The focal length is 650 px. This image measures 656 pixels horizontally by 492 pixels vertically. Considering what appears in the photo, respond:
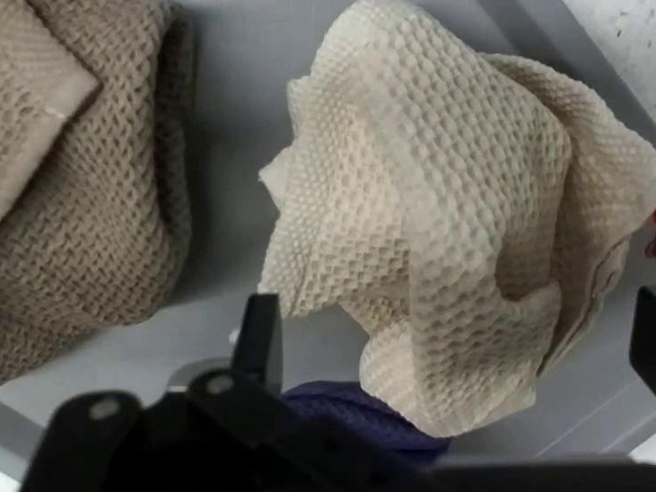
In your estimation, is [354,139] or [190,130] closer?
[354,139]

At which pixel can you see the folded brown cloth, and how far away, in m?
(22, 177), 0.203 m

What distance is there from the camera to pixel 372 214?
0.22 meters

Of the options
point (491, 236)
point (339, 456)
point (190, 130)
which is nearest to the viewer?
point (339, 456)

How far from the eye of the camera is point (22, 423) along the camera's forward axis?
30.1cm

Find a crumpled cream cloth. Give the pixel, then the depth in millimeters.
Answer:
(444, 188), 183 millimeters

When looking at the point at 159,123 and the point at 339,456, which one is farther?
the point at 159,123

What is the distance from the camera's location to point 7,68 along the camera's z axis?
0.20 meters

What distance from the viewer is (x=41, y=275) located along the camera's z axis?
227 mm

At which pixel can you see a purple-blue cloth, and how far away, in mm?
[373, 412], 287 mm

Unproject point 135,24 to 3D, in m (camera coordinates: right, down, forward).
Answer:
(-0.060, -0.069, 0.203)

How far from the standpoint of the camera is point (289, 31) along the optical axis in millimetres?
245

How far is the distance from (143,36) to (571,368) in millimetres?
246

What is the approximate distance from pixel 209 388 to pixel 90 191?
0.13 meters

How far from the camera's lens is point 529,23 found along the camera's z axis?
24.0 centimetres

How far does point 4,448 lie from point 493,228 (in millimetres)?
239

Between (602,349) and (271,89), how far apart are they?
0.658 feet

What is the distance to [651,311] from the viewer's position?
148 millimetres

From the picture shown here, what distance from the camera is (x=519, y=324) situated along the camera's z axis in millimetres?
196

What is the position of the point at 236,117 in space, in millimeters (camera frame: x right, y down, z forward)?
(-36, -50, 256)
